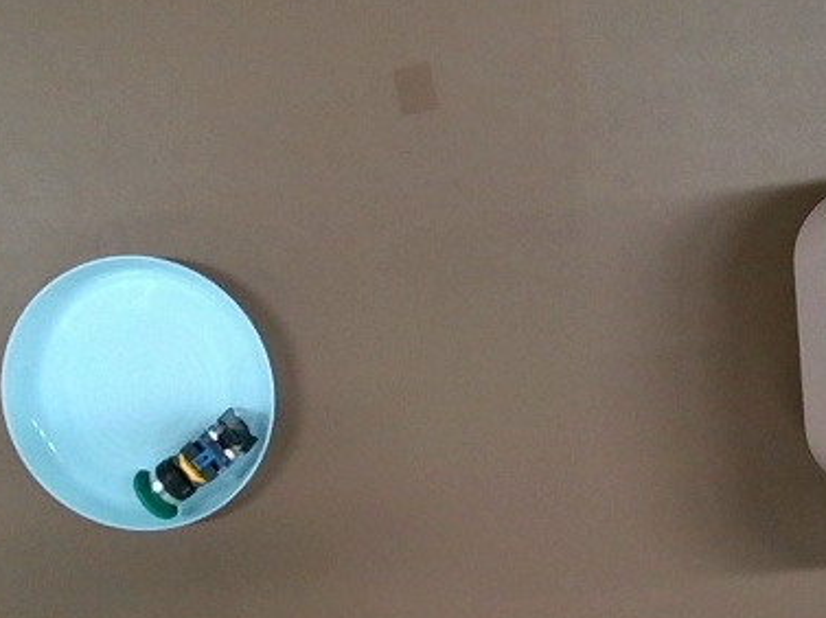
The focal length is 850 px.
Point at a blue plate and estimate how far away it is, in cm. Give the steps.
Location: (132, 351)
Edge pixels: (136, 257), (136, 529)
Apparent size = 529 - 257 = 272 px
Actual size: about 18.3 cm
Depth = focal length * actual size / apparent size = 850 * 18.3 / 272 = 57.2 cm
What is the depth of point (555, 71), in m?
0.54
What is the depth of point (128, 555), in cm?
59.6
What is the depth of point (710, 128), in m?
0.54
